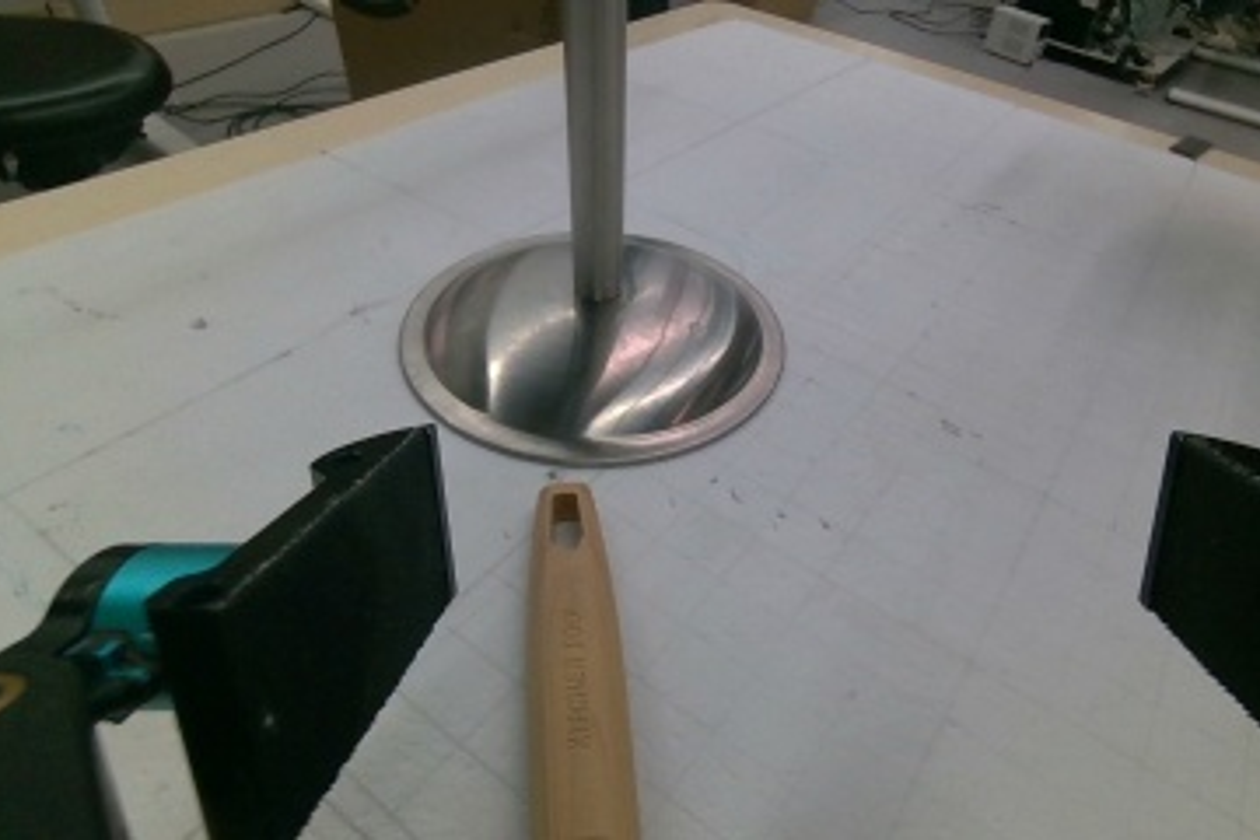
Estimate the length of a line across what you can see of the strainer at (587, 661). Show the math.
True span ≈ 2.2 cm
Endpoints: (529, 663), (620, 660)
Span in pixels = sqrt((620 - 529)^2 + (663 - 660)^2) = 91 px
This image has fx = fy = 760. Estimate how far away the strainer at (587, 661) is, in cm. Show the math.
Depth = focal length * true span / span in pixels = 760 * 2.2 / 91 = 18.4 cm
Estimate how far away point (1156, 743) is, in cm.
20.1
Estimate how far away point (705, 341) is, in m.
0.30
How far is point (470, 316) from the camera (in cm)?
29.2
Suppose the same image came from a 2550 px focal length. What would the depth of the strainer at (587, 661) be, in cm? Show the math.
Depth = focal length * true span / span in pixels = 2550 * 2.2 / 91 = 61.6 cm
